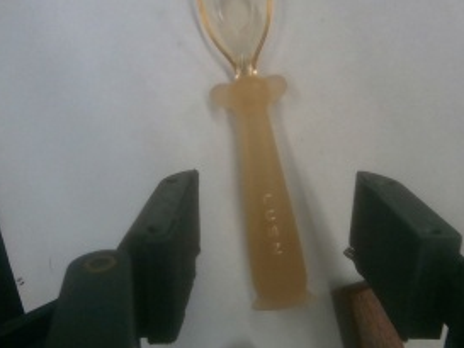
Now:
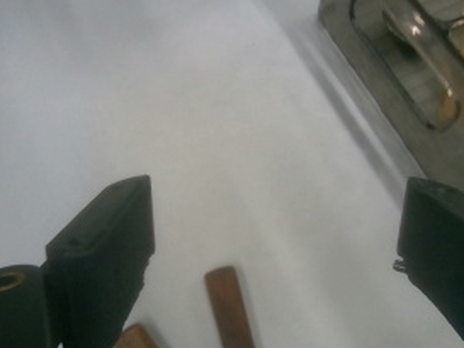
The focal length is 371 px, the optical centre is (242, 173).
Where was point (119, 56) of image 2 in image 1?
out of view
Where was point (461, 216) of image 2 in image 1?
on the gripper
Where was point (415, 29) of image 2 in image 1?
out of view
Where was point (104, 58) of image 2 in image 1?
out of view
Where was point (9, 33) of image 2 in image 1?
out of view
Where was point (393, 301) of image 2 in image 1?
out of view
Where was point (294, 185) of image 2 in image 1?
out of view
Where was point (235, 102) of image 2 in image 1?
[392, 15]
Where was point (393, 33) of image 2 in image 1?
out of view
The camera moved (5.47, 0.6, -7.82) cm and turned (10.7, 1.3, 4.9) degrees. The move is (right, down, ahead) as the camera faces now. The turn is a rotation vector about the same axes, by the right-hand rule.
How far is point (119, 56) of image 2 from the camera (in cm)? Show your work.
Same point in image 1: out of view, so can't triangulate
Depth ~ 24.5 cm
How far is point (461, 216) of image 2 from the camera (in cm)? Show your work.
Same point in image 1: it moves with the camera, so can't triangulate
Depth ~ 7.5 cm
